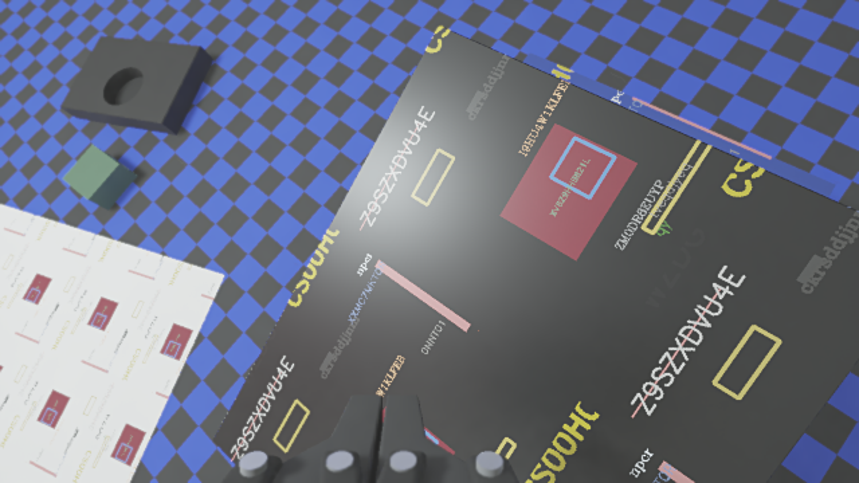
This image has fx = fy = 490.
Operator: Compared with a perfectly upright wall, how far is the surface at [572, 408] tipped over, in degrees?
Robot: 72°
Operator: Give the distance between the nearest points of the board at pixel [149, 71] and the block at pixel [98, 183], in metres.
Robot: 0.021 m
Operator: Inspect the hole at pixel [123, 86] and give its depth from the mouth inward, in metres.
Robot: 0.009 m
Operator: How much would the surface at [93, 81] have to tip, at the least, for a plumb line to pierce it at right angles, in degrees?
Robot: 0°
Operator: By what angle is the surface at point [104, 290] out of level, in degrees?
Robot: 0°
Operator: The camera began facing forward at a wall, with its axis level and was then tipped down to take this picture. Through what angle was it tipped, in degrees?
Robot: 67°
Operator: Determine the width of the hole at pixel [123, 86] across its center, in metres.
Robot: 0.028 m
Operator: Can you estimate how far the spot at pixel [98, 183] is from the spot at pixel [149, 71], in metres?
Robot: 0.076 m
